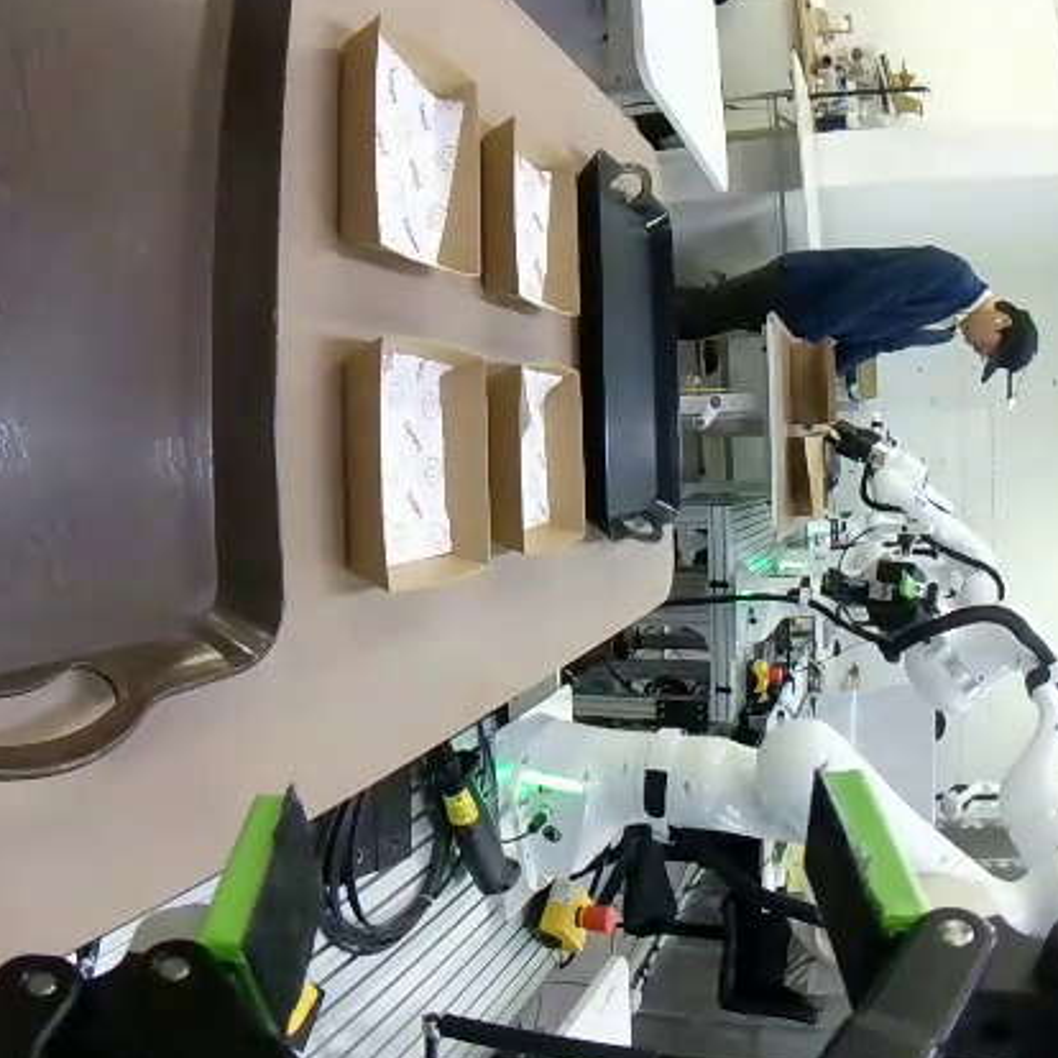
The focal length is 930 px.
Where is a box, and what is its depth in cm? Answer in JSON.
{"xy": [379, 438], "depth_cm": 50.9}
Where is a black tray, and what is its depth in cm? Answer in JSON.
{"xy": [37, 49], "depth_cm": 28.5}
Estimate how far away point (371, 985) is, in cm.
74.5
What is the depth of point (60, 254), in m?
0.309
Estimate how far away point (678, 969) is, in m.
3.644
